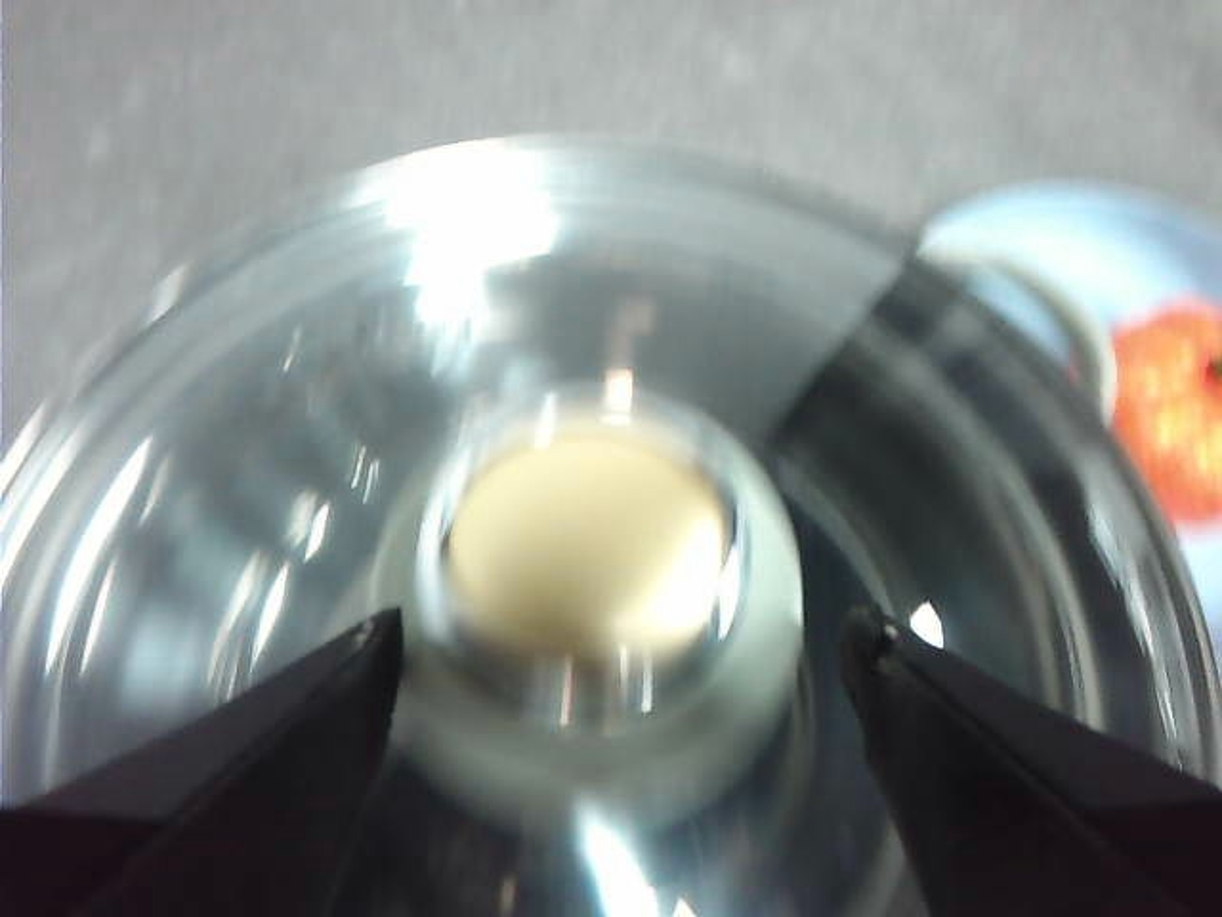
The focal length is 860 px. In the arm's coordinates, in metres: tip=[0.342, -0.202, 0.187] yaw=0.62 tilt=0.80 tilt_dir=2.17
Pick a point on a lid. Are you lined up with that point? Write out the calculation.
Lid: pixel (277, 472)
Where the gripper would land, going straight down: (624, 635)
Gap right in the picture ≈ -0.081 m
Gap up in the picture ≈ 0.053 m
Picture right, in the arm's axes = (cos(yaw), sin(yaw)) = (cos(0.62), sin(0.62)) = (0.814, 0.581)
Picture up, in the arm's axes = (-sin(yaw), cos(yaw)) = (-0.581, 0.814)
Move = gap right · picture right + gap up · picture up = -0.081 · (0.814, 0.581) + 0.053 · (-0.581, 0.814) = (-0.097, -0.004) m
New position = tip + move = (0.342, -0.202) + (-0.097, -0.004) = (0.245, -0.206) m
Length of the move = √((-0.097)² + (-0.004)²) = 0.097 m
Lined up (within 0.02 m)? 0.097 ≥ 0.02, so no
